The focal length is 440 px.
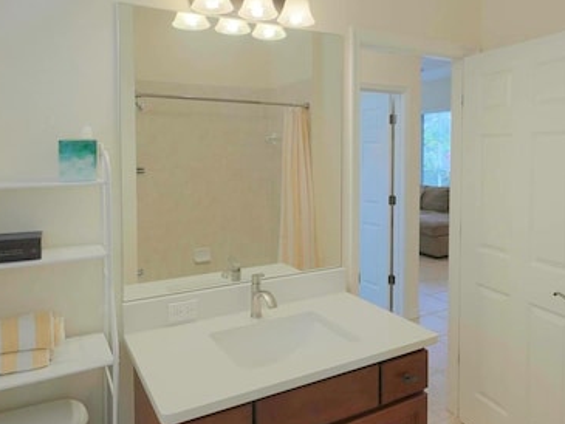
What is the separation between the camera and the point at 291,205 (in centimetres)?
196

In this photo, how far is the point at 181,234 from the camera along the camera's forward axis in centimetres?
170

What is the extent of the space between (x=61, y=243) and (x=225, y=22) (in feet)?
3.30

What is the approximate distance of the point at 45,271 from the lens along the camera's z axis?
1.46 meters

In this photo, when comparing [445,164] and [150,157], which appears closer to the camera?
[150,157]

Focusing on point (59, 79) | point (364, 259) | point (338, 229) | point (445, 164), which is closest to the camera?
point (59, 79)

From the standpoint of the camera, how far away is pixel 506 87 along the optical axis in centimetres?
210

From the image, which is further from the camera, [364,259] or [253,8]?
[364,259]

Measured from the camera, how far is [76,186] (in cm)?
139

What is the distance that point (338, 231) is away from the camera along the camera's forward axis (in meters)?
2.06

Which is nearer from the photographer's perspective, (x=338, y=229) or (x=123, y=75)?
(x=123, y=75)

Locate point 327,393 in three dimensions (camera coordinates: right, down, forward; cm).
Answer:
(13, 54, 138)

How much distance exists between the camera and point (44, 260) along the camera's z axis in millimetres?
1262

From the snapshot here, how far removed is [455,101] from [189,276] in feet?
5.77

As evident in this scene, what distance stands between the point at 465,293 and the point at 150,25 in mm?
2078

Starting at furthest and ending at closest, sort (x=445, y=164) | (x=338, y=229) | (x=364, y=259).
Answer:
(x=445, y=164) > (x=364, y=259) > (x=338, y=229)

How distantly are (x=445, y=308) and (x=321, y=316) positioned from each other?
3037 mm

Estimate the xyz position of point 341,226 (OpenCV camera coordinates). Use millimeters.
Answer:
(273, 60, 2070)

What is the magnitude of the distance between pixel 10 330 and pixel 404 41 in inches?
78.3

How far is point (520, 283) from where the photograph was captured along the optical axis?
2126 millimetres

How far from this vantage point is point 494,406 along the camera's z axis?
2.35 meters

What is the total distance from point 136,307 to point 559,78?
1948 millimetres

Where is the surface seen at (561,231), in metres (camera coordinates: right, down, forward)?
(1.19, 0.07, 1.91)
